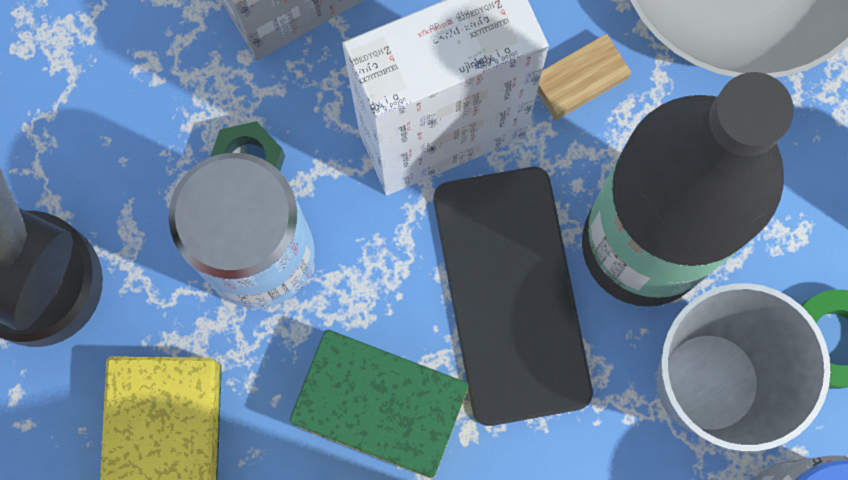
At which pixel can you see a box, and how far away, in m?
(444, 85), 0.710 m

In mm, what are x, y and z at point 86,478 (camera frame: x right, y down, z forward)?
(-194, 137, 857)

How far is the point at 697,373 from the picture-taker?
862 mm

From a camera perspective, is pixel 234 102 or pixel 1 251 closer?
pixel 1 251

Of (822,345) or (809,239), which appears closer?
(822,345)

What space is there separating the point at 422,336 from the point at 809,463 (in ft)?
0.759

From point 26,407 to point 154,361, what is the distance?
0.087m

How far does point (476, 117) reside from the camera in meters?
0.792

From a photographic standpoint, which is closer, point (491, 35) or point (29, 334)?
point (491, 35)

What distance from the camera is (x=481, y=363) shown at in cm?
86.0

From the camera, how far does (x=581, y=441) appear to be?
860 mm

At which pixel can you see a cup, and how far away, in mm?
(744,368), 863 mm

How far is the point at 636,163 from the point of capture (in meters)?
0.685

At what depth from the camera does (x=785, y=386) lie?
32.05 inches

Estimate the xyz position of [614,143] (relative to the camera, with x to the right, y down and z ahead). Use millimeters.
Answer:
(114, -58, 891)

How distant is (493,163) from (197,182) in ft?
0.663

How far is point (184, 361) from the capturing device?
83.9 cm

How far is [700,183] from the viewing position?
2.127 ft

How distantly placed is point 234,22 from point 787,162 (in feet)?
1.120
